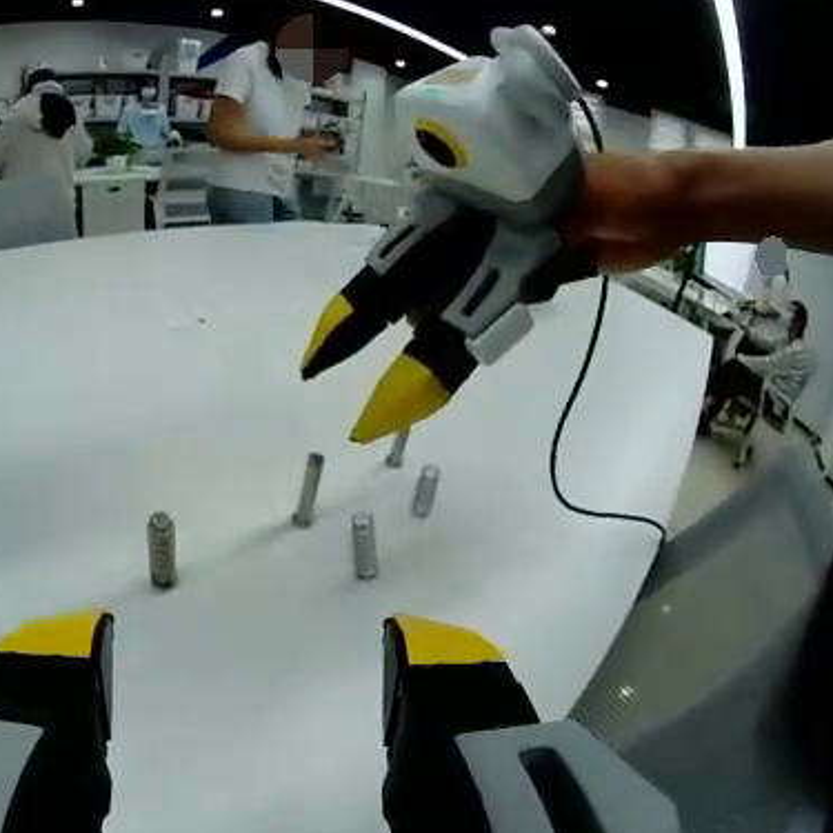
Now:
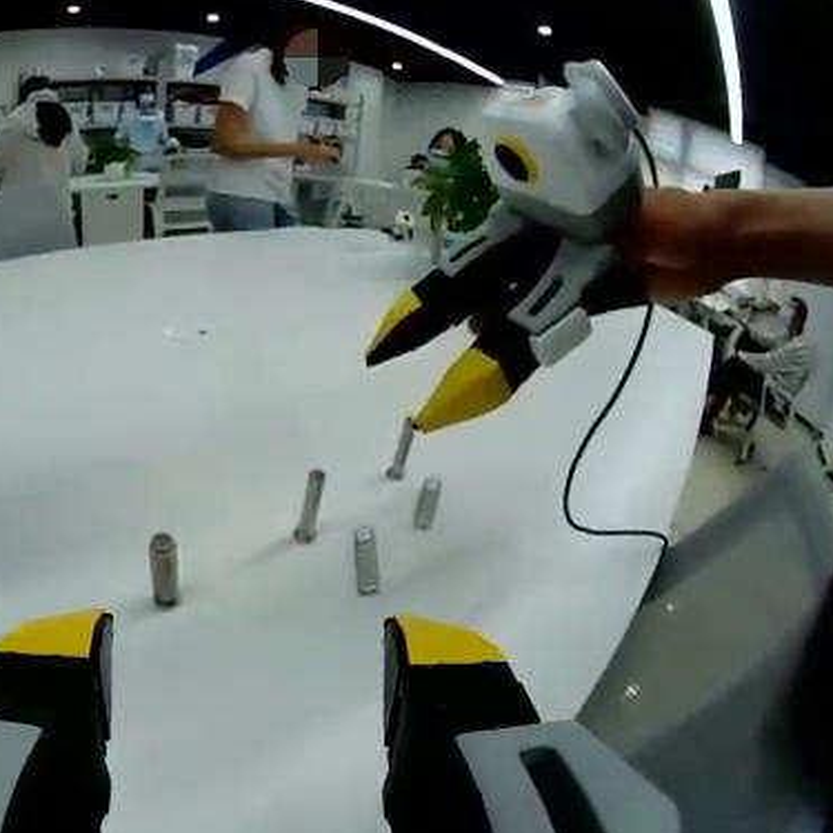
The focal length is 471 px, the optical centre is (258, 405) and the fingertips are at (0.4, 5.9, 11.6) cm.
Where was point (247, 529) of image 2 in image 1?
[245, 512]
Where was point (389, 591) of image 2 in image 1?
[387, 576]
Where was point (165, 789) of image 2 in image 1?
[164, 775]
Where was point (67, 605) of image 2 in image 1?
[66, 594]
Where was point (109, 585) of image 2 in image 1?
[108, 562]
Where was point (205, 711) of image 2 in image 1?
[203, 695]
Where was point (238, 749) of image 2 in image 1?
[236, 734]
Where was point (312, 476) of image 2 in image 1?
[310, 459]
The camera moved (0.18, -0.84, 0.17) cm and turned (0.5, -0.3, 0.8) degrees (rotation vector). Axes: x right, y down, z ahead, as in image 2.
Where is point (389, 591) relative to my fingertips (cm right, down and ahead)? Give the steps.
Same point in image 1: (387, 576)
Lens distortion: too large to triangulate
Depth ≈ 28.8 cm
Right of the camera ≈ 8.7 cm
Down from the camera ≈ 12.4 cm
From the fingertips = (right, down, depth) − fingertips = (8.7, 12.4, 28.8) − (0.4, 5.9, 11.6) = (8.3, 6.5, 17.2) cm
Is that point where the fingertips would close? no
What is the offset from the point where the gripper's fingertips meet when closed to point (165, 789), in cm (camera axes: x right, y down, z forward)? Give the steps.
Same point in image 1: (164, 775)
Lens distortion: too large to triangulate
Depth ≈ 16.9 cm
Right of the camera ≈ -4.5 cm
Down from the camera ≈ 18.7 cm
From the fingertips = (right, down, depth) − fingertips = (-4.5, 18.7, 16.9) − (0.4, 5.9, 11.6) = (-4.9, 12.8, 5.3) cm
Is that point where the fingertips would close? no
